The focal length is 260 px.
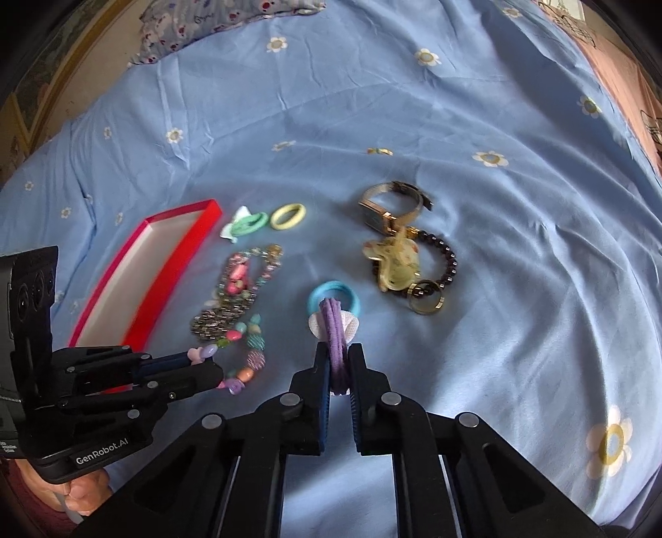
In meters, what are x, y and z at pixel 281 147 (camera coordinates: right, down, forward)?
(-0.098, -0.239, 0.394)

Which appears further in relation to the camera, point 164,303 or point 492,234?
point 164,303

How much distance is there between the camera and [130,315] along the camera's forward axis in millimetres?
250

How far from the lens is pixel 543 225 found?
0.16 meters

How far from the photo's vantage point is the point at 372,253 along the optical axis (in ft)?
0.55

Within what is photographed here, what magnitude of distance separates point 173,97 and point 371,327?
0.71 meters

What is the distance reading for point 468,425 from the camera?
0.205 ft

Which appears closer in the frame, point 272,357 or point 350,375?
point 350,375

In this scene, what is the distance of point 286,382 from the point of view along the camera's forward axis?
0.14m

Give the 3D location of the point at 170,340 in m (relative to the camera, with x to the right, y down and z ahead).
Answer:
(-0.156, 0.053, 0.198)

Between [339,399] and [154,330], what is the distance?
211mm

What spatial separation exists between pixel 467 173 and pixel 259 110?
0.46 m

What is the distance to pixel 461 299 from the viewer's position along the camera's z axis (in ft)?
0.48

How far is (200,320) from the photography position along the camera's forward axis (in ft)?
0.68

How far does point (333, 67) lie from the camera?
374mm

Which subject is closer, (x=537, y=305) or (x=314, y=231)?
(x=537, y=305)

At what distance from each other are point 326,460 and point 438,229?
182 mm
